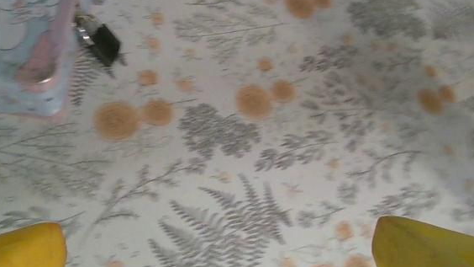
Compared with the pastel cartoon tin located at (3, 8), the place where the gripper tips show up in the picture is lower.
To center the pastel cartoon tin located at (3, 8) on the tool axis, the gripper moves 6.3 inches to the left and 1.5 inches up.
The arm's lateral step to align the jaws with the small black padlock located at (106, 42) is 4.2 inches to the left.
